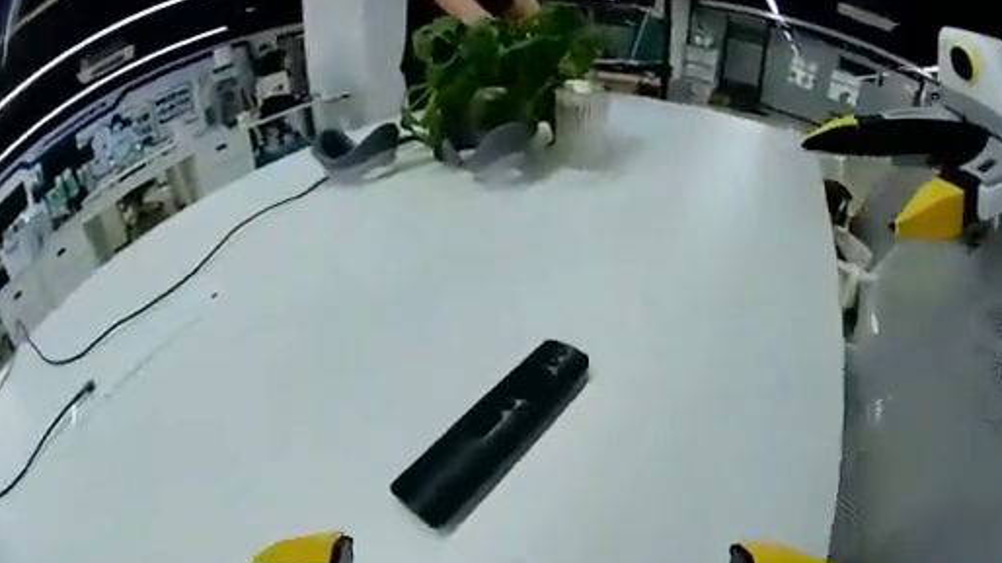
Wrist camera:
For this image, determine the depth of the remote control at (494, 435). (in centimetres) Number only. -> 23.0
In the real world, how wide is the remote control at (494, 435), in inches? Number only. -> 1.7
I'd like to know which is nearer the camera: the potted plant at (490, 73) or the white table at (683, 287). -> white table
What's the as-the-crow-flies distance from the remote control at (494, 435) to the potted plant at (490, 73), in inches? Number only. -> 21.8
